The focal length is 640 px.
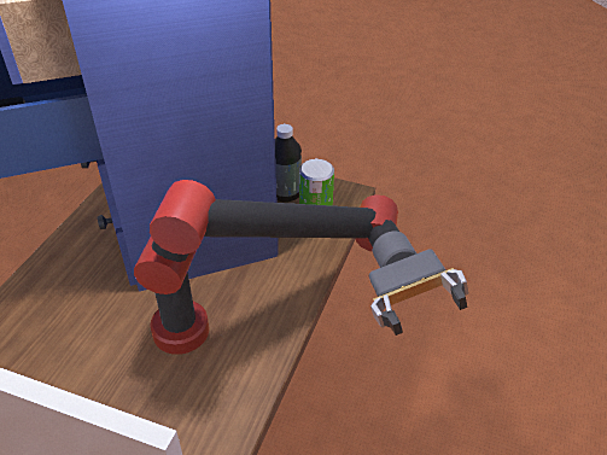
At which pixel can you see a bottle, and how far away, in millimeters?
(287, 164), 1240 millimeters

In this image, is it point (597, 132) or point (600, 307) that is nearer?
point (600, 307)

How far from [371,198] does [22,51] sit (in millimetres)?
595

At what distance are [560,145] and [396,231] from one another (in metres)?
1.831

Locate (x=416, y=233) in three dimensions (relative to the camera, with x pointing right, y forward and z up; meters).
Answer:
(0.400, 2.223, -0.022)

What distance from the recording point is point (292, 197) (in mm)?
1302

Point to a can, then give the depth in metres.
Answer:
(316, 182), 1.173 metres

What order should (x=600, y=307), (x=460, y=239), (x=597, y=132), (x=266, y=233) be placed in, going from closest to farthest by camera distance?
(x=266, y=233) < (x=600, y=307) < (x=460, y=239) < (x=597, y=132)

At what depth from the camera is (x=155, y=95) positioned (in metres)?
0.889

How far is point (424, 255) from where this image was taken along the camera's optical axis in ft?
3.300

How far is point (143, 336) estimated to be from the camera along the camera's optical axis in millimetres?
1062

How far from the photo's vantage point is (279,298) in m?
1.120

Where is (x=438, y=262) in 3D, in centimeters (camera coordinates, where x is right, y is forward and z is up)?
(21.1, 98.5, -5.5)

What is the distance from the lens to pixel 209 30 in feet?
2.796

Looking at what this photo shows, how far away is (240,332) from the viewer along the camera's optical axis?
1067 mm

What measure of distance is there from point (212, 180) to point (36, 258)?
1.326 ft

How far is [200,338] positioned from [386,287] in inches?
12.26

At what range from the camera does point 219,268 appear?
1.161 m

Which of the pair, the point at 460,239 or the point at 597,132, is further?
the point at 597,132
